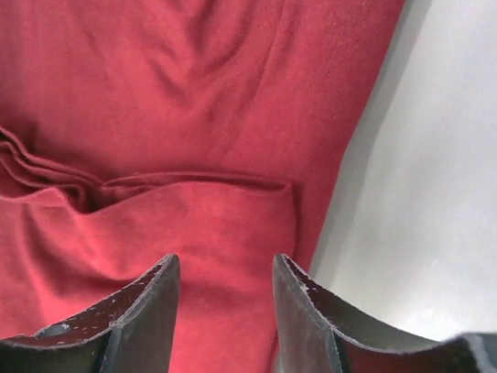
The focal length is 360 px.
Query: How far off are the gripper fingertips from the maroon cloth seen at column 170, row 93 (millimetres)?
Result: 94 mm.
